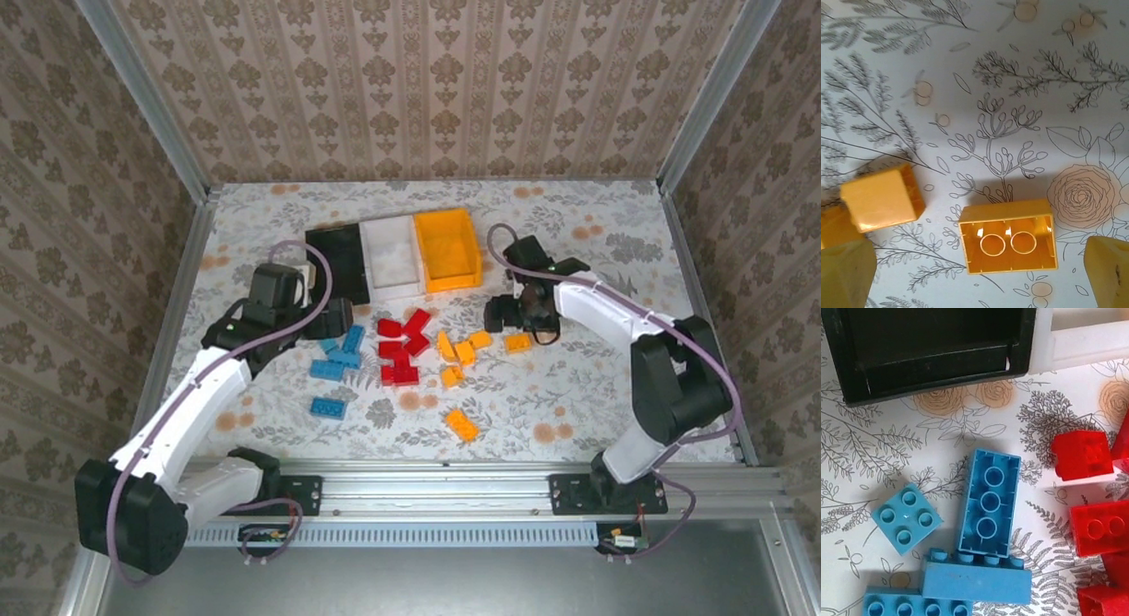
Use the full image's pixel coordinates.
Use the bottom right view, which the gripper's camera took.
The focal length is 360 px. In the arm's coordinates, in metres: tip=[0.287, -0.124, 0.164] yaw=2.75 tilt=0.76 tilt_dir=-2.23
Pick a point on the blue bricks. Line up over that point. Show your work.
Blue bricks: at (989, 503)
Where the gripper would land: (928, 534)
Error right in the picture ≈ 0.040 m
Error up in the picture ≈ 0.019 m
Picture right, in the arm's axes = (cos(yaw), sin(yaw)) = (cos(2.75), sin(2.75)) = (-0.924, 0.382)
Picture up, in the arm's axes = (-sin(yaw), cos(yaw)) = (-0.382, -0.924)
Move = error right · picture right + error up · picture up = 0.040 · (-0.924, 0.382) + 0.019 · (-0.382, -0.924) = (-0.044, -0.002) m
Goal = tip + move = (0.287, -0.124) + (-0.044, -0.002) = (0.243, -0.126) m
Length of the move = √((-0.044)² + (-0.002)²) = 0.044 m
Lined up before moving (within 0.02 m)? 0.044 ≥ 0.02, so no
